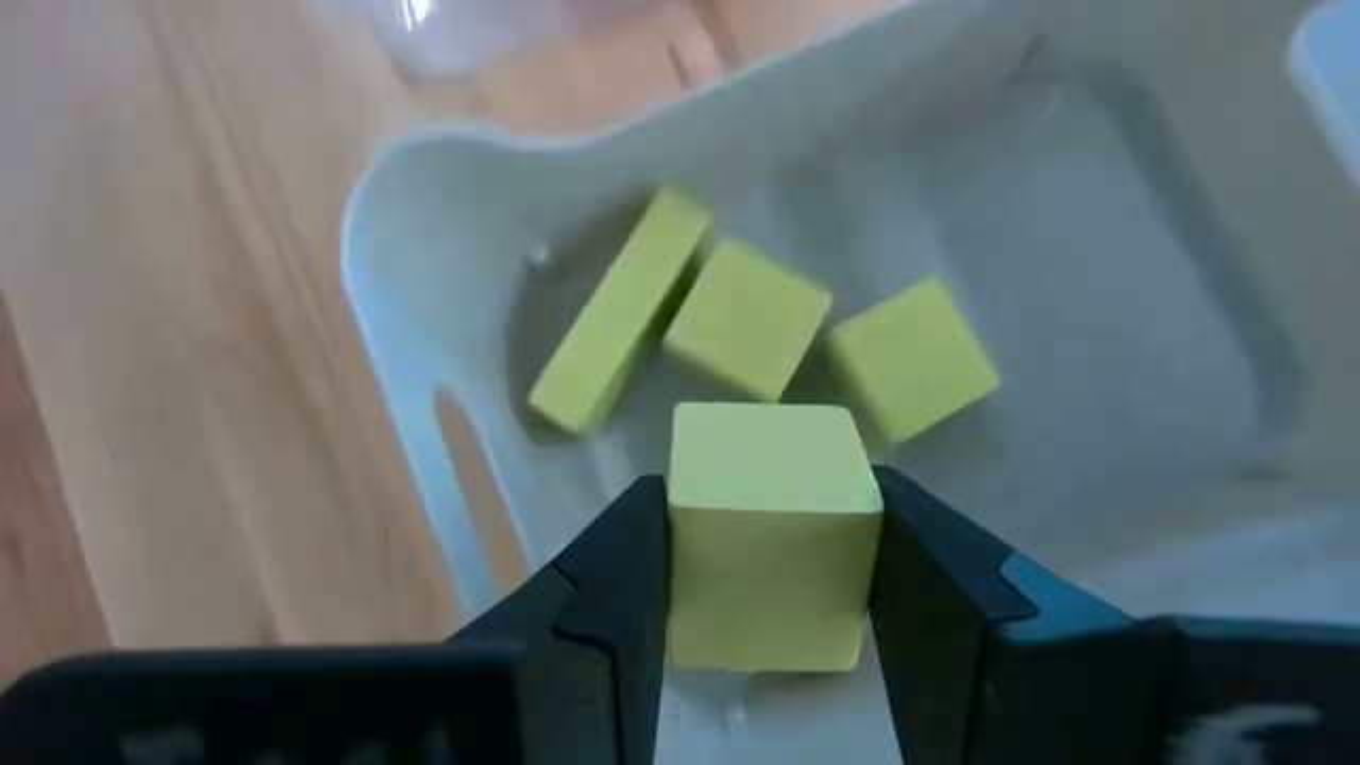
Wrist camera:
The yellow-green rectangular block near 579,385 needs to end up where the yellow-green cube near 772,487 is; how far left/right, up/down and forward/back should it go by the camera's axes? (Unit: cm)
3.8 centimetres to the right, 1.4 centimetres down, 6.7 centimetres back
Is the yellow-green rectangular block near 579,385 less than 4 centimetres in width?
yep
